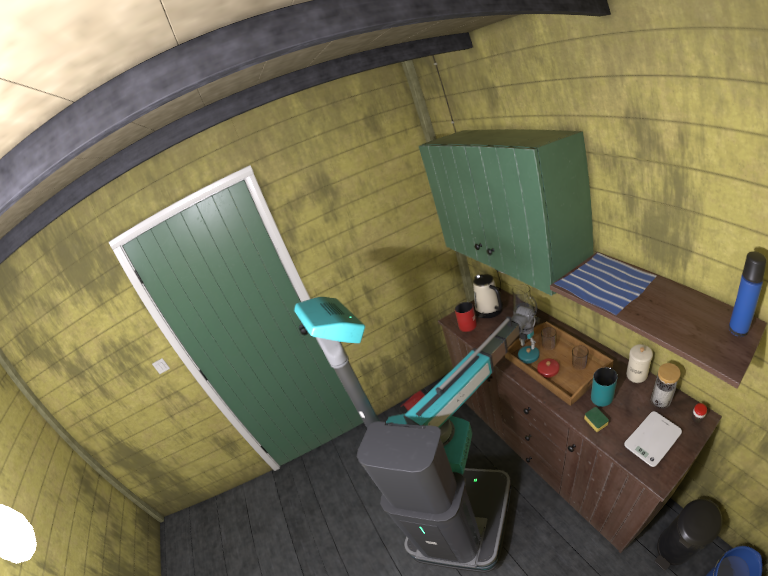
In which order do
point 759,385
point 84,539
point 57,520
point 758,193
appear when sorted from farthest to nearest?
point 84,539, point 57,520, point 759,385, point 758,193

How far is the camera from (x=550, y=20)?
37.58 inches

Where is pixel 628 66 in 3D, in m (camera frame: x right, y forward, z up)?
(0.786, 0.808, 0.712)

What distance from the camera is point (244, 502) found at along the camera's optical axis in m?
2.277

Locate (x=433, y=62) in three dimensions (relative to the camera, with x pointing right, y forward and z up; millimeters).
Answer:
(272, 1692, 1239)

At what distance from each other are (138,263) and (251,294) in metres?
0.695

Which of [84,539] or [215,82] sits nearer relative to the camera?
[215,82]

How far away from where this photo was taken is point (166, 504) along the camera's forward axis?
221.2 cm

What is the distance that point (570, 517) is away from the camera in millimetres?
1544

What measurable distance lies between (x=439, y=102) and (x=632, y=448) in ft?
6.447

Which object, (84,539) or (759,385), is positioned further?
(84,539)

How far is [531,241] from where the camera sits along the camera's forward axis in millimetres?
1311

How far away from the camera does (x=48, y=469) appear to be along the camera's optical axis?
4.428ft

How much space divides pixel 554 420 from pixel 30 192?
6.939 ft

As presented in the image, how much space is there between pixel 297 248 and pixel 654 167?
1804mm

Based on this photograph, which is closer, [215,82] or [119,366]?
[215,82]

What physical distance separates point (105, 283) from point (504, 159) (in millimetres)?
2101

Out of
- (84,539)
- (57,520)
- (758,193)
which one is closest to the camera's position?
(758,193)

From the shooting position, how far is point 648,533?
1.239 metres

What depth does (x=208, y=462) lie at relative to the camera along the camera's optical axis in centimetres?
225.1

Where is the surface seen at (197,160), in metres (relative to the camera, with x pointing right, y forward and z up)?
(-0.978, 1.626, 0.669)

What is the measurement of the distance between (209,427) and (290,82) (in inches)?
86.13

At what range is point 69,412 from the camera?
167.3 centimetres
